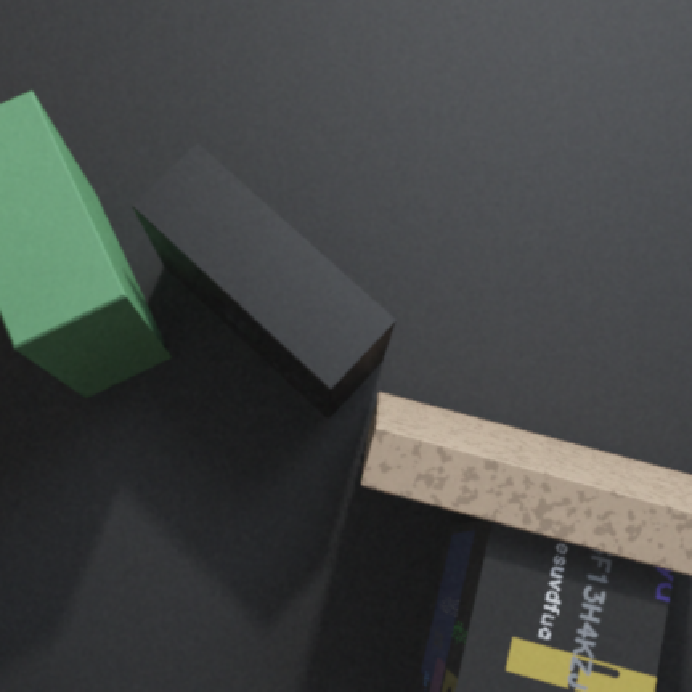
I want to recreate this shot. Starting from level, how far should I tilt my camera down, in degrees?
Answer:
77 degrees.
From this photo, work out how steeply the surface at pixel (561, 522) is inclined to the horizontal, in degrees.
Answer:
15 degrees.
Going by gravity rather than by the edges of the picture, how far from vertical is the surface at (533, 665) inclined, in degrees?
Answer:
90 degrees.
